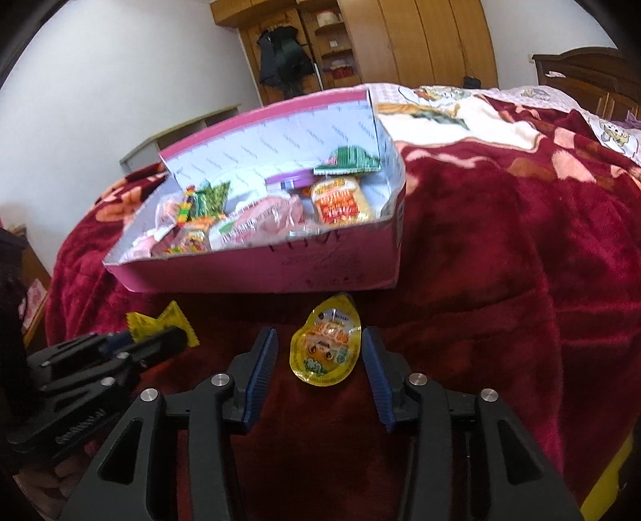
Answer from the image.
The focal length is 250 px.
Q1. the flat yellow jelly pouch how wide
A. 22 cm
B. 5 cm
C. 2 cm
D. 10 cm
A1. B

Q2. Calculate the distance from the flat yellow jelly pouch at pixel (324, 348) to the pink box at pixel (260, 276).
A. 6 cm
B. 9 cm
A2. A

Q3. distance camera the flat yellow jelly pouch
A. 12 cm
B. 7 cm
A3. A

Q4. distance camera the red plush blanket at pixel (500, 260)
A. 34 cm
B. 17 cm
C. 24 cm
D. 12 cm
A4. D

